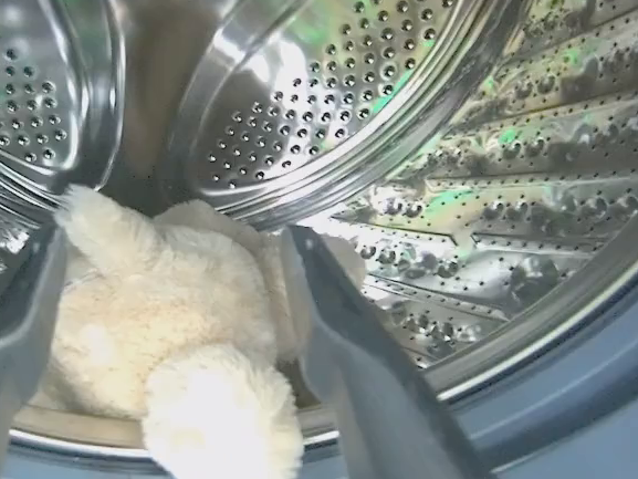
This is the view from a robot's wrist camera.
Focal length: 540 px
What's the z-distance of the spot at pixel (503,418) from the camera (centimetres)? Roughly is fine. Say it as you would aloud. Twenty-two centimetres.
What's the spatial distance between the spot at pixel (503,418) and the spot at pixel (626,300) (centimetres)? Roughly is fine. Say it as you would aloud. Six centimetres.
Depth to the spot at pixel (582,358), please. Answer in centimetres. Roughly is fine. Say it as you would aloud. Twenty-two centimetres.
Let me know the depth of the spot at pixel (626,300). Answer in centimetres. Roughly is fine. Say it as you would aloud. Twenty-one centimetres.
Depth of the spot at pixel (515,467) from the viewer (centimetres)? Roughly is fine. Say it as you would aloud. Twenty-one centimetres.
How much distance separates the camera from the spot at pixel (591,367) (centimetres)? Roughly is fine. Say it as you would aloud. Twenty-one centimetres.
